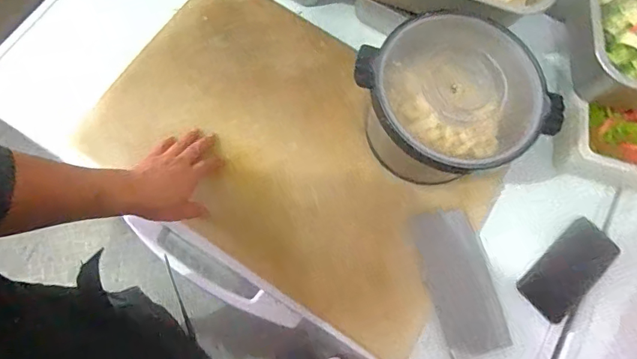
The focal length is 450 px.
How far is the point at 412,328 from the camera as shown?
2.130 feet

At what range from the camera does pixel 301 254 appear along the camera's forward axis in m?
0.680

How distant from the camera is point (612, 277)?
27.40 inches

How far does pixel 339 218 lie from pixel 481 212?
21.5cm

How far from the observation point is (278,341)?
1.319 meters

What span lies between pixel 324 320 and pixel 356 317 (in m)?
0.047

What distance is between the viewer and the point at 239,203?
67.2cm

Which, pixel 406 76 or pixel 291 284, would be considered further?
pixel 291 284

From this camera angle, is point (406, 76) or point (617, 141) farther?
point (617, 141)

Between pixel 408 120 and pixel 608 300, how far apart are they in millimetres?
398

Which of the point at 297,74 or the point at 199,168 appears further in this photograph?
the point at 297,74

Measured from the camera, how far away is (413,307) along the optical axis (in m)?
0.657

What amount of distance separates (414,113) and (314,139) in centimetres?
16.3

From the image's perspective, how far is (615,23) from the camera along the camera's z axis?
0.617 meters

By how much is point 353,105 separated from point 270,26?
19.5 centimetres

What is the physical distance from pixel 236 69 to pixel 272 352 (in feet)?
2.939

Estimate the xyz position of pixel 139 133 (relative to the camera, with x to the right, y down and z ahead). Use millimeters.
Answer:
(-272, -70, 668)

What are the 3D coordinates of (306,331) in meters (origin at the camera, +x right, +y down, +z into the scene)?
(-0.038, 0.440, 1.325)

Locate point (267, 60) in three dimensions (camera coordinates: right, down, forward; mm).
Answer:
(-84, -195, 730)

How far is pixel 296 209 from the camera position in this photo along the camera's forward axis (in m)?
0.687

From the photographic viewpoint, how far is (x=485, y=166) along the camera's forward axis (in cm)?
56.7
